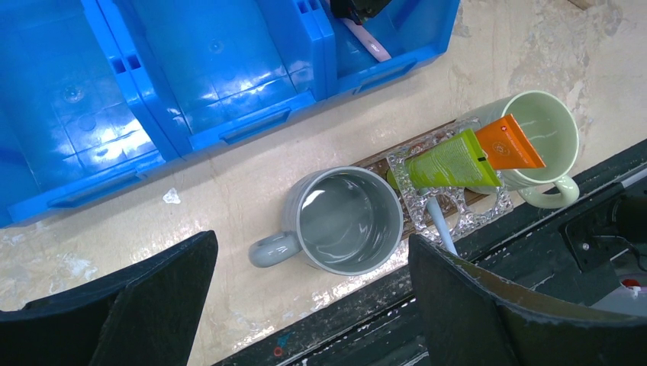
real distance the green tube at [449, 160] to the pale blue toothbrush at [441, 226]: 2.3 inches.
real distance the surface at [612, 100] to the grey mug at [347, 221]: 17.9 inches.
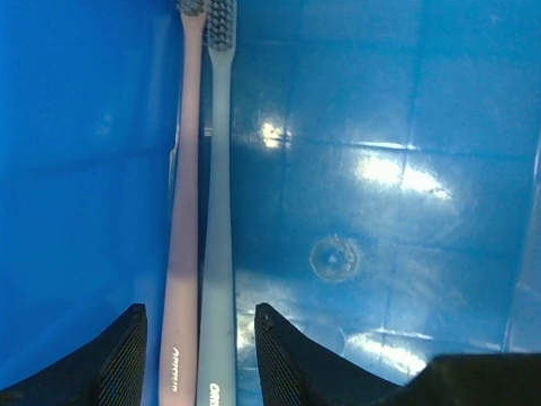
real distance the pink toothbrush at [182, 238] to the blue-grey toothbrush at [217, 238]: 0.5 inches.
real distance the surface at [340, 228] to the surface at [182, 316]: 2.5 inches.
